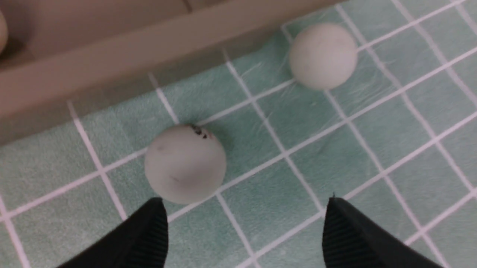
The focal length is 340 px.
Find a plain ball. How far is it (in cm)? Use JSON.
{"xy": [323, 51], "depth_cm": 18.9}
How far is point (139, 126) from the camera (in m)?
0.188
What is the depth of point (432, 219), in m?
0.200
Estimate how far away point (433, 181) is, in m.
0.210
